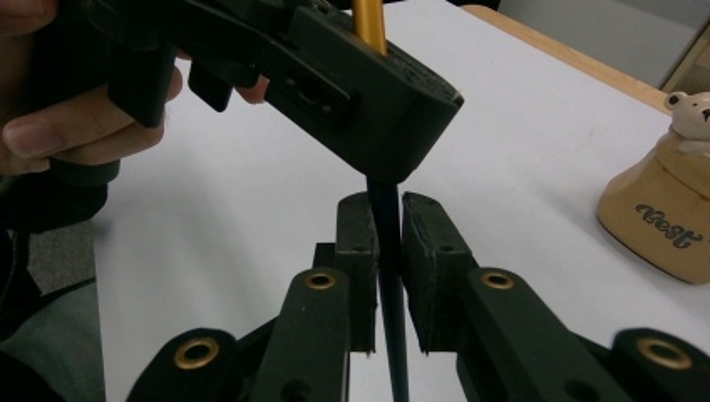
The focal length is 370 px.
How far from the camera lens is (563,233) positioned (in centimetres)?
24.8

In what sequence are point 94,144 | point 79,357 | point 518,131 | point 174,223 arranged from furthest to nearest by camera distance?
point 518,131, point 79,357, point 174,223, point 94,144

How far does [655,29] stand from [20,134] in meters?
1.586

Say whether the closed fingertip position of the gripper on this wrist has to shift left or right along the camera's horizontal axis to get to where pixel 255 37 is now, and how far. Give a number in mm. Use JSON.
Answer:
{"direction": "left", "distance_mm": 30}

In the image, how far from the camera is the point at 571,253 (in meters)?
0.237

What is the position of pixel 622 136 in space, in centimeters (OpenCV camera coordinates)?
(24.5, -5.9, 33.1)

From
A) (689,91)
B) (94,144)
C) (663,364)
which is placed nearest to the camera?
(663,364)

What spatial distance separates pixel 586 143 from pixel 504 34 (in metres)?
0.234

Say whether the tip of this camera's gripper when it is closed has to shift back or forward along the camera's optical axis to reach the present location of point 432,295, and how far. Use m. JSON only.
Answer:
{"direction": "back", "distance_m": 0.039}

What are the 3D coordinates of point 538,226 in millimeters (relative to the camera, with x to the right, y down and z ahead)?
(128, 18, 252)

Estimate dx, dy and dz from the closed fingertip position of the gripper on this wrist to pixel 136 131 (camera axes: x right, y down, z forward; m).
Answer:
(-0.097, -0.035, 0.034)

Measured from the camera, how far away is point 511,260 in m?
0.231

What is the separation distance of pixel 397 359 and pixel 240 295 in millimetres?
127

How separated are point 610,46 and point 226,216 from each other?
1538mm

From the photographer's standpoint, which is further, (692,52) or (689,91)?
(689,91)

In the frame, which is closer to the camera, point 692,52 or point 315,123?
point 315,123

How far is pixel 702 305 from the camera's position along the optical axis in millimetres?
214

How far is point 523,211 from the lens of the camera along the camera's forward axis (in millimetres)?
261

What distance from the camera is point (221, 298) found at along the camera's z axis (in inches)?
8.06

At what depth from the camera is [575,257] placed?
235 mm

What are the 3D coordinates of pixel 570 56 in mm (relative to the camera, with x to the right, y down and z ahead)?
(294, -197, 491)

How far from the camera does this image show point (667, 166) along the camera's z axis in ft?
0.674

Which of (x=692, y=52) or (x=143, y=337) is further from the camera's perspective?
(x=692, y=52)

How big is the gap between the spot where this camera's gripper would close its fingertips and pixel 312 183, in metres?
0.165

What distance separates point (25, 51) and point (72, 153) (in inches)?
1.48

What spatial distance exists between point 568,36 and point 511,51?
1.209m

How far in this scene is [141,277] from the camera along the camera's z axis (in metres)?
0.212
